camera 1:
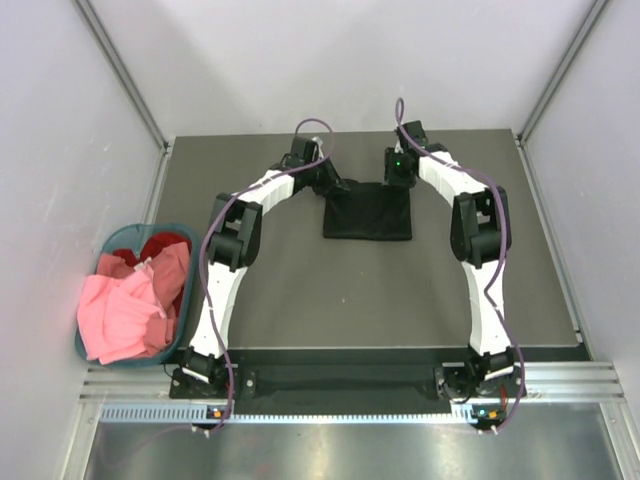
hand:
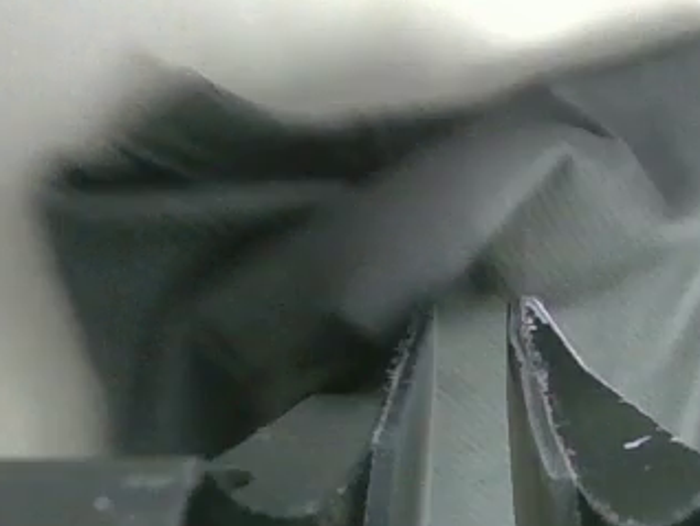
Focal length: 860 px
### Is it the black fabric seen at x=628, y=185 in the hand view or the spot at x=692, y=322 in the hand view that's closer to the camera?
black fabric seen at x=628, y=185 in the hand view

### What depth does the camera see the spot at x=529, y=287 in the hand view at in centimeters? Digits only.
17.4

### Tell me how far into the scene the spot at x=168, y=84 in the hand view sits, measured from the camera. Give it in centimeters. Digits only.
12.3

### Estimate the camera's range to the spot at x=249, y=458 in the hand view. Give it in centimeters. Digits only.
8.4

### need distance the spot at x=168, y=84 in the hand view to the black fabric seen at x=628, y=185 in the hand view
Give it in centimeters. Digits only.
10.6

